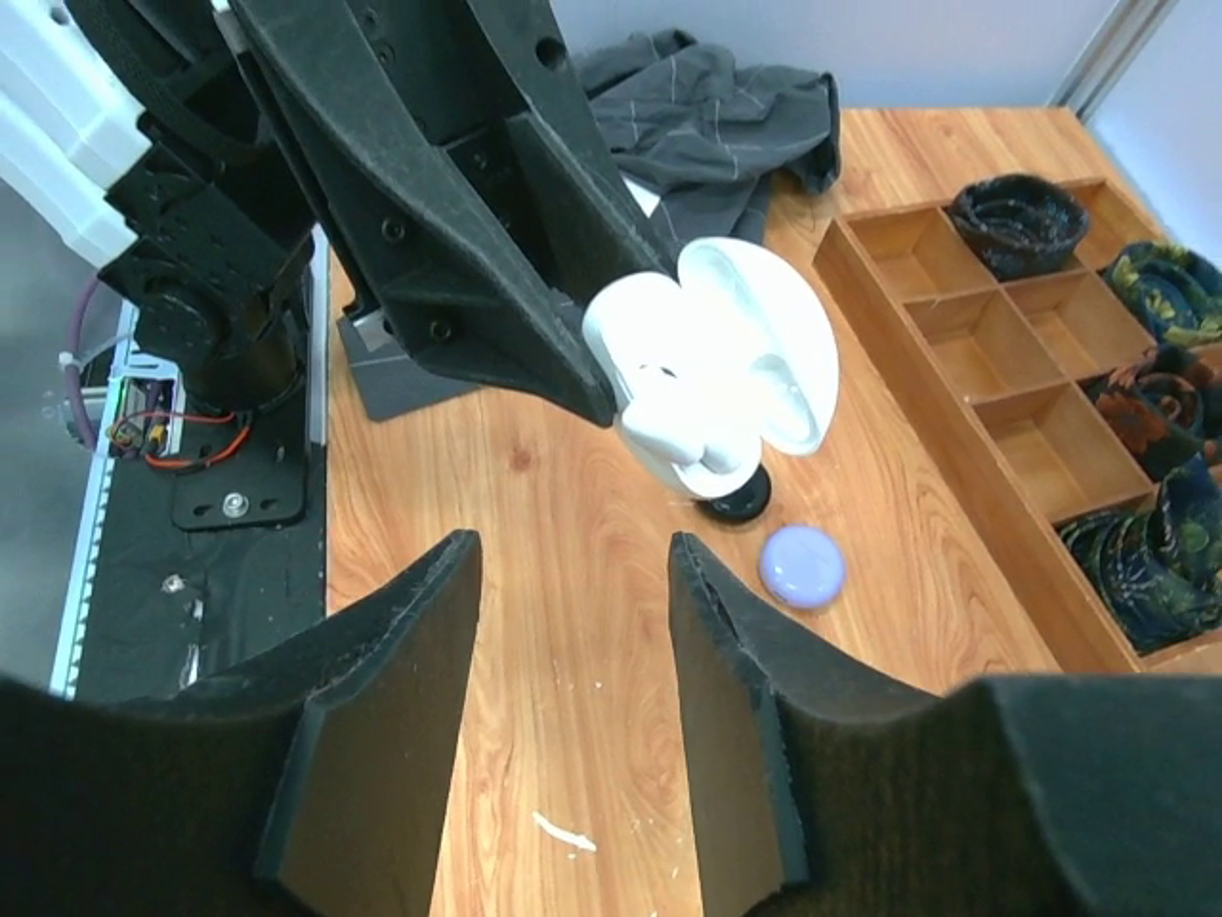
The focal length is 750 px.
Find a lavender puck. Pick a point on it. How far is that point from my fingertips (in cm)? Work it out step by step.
Where the fingertips would meet: pixel (573, 551), depth ≈ 14.9 cm
Lavender puck: pixel (802, 566), depth ≈ 42.3 cm
Forward = object depth - fingertip depth = 42.3 - 14.9 = 27.4 cm
Right of the fingertips ≈ 11.9 cm
Down from the fingertips ≈ 4.5 cm
Distance = √(forward² + right² + down²) = √(27.4² + 11.9² + 4.5²) = 30.2 cm
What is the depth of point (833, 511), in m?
0.467
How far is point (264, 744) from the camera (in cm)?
5.5
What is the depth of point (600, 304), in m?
0.153
